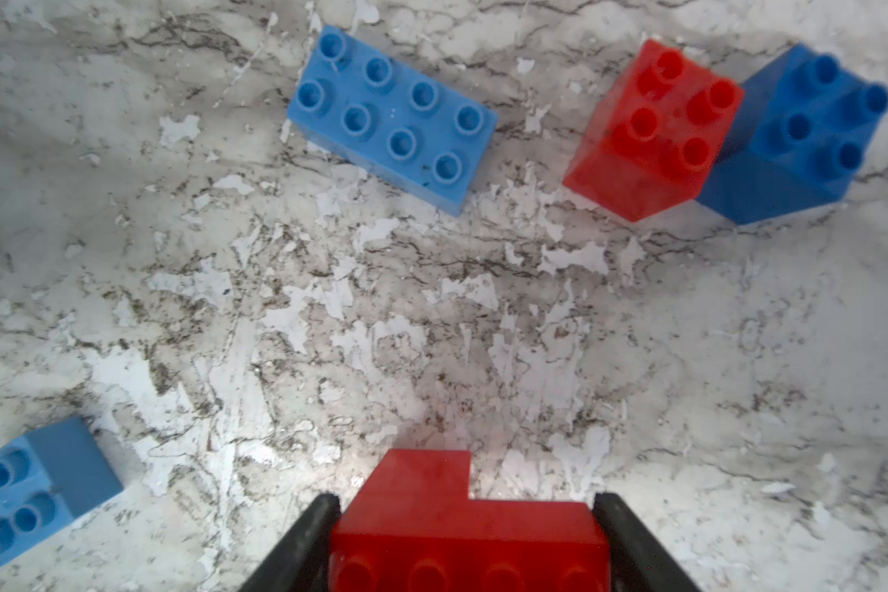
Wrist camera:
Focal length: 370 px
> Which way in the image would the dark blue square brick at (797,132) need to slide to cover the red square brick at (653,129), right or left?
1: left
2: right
1
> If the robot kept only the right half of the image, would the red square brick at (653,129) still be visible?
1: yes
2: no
1
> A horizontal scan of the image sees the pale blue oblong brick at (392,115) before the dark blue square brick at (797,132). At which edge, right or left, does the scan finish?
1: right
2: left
1
